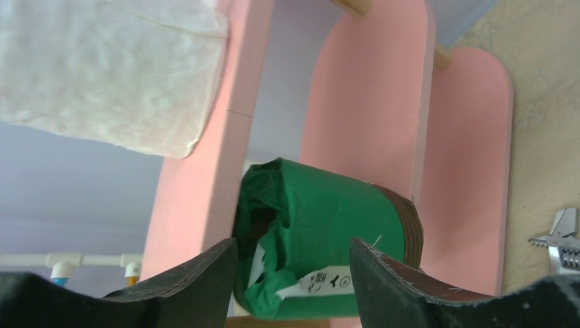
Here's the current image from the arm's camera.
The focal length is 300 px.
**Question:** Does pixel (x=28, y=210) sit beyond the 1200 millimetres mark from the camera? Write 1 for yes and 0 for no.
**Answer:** 0

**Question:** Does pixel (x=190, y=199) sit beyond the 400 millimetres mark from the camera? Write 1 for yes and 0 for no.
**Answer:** 0

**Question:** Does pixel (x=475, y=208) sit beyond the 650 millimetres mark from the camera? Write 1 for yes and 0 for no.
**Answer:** 0

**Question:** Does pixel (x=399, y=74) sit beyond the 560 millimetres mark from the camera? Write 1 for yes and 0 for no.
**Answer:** 0

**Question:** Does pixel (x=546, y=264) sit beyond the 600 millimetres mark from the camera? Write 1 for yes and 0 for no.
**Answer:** 0

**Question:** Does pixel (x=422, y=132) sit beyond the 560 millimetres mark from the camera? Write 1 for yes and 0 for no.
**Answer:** 0

